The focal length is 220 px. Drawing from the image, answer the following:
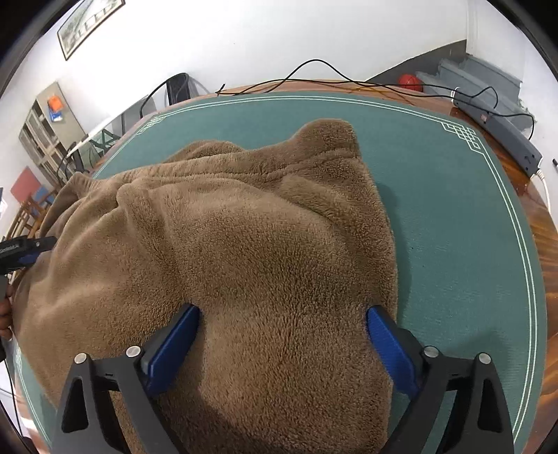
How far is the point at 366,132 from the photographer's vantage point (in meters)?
0.21

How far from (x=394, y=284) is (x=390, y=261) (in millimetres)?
13

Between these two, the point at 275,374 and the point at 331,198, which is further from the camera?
the point at 331,198

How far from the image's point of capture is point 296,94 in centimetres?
30.0

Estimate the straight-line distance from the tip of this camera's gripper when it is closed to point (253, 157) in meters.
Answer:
0.10

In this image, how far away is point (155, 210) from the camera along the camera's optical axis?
12.1cm

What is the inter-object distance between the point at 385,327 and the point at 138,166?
0.36 meters

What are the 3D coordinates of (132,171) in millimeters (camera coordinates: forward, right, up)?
(161, -145, 71)

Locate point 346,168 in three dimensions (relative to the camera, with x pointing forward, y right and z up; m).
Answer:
(0.127, 0.041, 0.049)

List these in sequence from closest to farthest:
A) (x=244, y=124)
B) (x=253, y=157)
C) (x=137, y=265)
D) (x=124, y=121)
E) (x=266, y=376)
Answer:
(x=266, y=376), (x=137, y=265), (x=253, y=157), (x=244, y=124), (x=124, y=121)

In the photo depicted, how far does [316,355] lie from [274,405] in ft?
0.10

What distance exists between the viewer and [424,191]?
0.15 metres

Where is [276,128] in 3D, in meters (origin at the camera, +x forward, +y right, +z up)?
(0.235, -0.008, 0.143)

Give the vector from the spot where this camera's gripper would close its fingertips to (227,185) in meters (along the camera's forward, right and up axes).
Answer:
(0.001, -0.036, 0.075)

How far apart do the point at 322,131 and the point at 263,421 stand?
0.17 metres

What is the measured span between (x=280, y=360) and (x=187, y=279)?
0.206ft

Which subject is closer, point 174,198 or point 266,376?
point 266,376

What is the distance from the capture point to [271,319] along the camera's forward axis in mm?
91

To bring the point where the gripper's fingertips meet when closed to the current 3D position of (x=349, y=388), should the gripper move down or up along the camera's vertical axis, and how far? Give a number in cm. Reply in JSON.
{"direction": "down", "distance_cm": 2.7}

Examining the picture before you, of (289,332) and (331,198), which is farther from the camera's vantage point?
(331,198)

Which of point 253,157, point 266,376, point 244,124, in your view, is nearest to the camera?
point 266,376

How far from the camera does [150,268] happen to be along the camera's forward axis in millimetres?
107

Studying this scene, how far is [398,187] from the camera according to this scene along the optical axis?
15.9 centimetres

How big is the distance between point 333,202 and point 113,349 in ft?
0.49

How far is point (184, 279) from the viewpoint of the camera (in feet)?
0.35

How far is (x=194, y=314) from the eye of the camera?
0.320 ft

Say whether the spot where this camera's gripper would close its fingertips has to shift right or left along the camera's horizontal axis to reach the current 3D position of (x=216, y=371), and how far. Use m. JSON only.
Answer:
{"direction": "left", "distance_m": 0.031}
